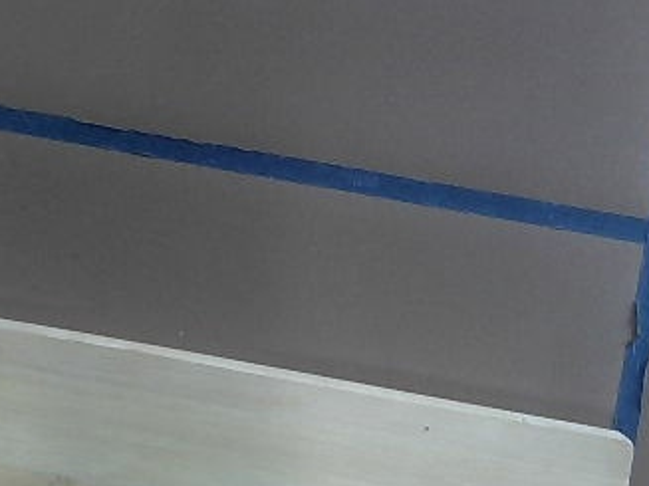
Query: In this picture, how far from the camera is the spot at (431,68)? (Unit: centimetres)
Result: approx. 38 centimetres
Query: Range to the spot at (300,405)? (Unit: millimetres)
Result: approx. 366 millimetres
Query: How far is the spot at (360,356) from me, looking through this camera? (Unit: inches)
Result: approx. 15 inches
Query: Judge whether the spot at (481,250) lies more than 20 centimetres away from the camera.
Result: yes
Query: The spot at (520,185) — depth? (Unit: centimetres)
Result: approx. 38 centimetres
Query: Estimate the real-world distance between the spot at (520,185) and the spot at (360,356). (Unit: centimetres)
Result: approx. 10 centimetres
